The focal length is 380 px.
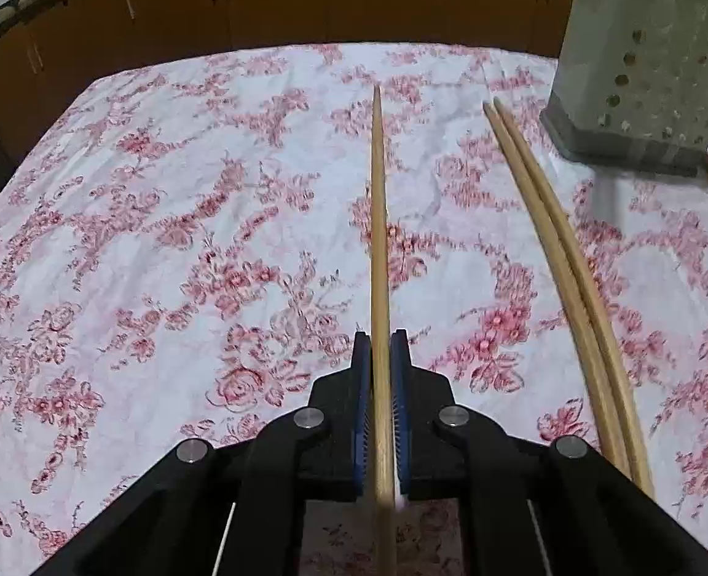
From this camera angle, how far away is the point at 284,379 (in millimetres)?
132

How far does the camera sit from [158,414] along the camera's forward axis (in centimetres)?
12.4

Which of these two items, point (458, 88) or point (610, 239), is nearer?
point (610, 239)

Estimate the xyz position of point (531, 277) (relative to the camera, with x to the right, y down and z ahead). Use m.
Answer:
(0.075, -0.003, 0.150)

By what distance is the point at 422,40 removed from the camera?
1.13 m

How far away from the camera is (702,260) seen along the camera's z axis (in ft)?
0.48

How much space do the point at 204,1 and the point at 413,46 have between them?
1243 millimetres

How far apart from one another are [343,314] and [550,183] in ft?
0.44

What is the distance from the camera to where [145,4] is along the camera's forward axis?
3.222ft

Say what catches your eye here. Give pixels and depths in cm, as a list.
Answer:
- table [136,218]: 17.9 cm
- grey-green perforated utensil holder [659,64]: 12.6 cm
- wooden chopstick [379,230]: 16.3 cm

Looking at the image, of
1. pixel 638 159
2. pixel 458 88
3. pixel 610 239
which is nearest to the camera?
pixel 610 239

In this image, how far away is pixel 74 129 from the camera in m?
0.25

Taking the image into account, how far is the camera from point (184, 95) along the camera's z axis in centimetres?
25.4

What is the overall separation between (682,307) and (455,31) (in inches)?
52.50

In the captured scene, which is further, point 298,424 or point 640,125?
point 640,125

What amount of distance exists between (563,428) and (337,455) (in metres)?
0.09

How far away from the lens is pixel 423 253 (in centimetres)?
15.9

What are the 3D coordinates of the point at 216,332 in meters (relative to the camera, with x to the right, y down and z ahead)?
(-0.054, 0.018, 0.143)
